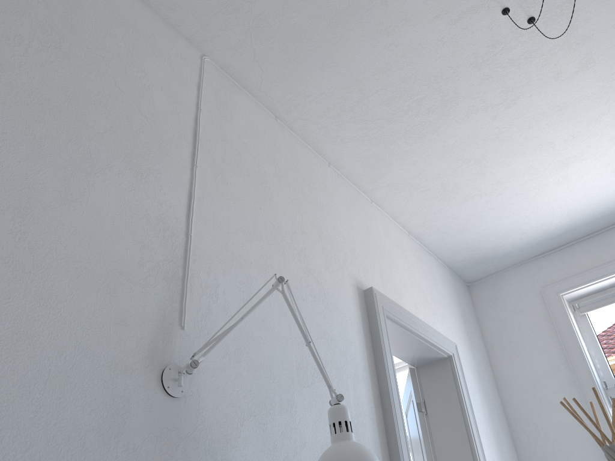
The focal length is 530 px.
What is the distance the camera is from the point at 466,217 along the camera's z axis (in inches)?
138

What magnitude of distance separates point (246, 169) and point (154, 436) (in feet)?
3.98

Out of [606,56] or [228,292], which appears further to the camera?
[606,56]

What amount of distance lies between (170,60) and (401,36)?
1.02 metres

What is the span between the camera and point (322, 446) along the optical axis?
1875mm

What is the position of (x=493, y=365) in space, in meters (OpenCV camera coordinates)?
(1.33, 0.93, 3.79)

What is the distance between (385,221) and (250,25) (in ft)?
4.98

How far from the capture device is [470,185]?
3.24 m

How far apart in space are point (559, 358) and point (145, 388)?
3.03 meters

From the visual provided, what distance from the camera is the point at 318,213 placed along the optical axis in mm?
2628

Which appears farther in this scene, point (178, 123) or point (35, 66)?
point (178, 123)

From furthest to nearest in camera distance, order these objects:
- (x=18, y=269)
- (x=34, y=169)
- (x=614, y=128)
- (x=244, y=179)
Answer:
(x=614, y=128)
(x=244, y=179)
(x=34, y=169)
(x=18, y=269)

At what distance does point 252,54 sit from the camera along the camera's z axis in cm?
241

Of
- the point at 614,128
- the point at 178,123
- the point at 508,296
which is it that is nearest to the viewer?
the point at 178,123

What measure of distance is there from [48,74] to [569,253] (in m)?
3.50

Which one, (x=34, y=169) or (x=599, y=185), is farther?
(x=599, y=185)

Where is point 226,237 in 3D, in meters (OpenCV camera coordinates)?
(-0.30, 0.01, 1.94)

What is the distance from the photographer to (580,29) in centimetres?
242

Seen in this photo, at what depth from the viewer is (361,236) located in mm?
2936

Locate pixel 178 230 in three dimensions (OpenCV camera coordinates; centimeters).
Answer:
(-42, -1, 175)

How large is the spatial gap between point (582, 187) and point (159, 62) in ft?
8.70

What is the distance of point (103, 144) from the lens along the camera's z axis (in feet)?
5.39

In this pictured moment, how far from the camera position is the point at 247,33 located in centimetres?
232
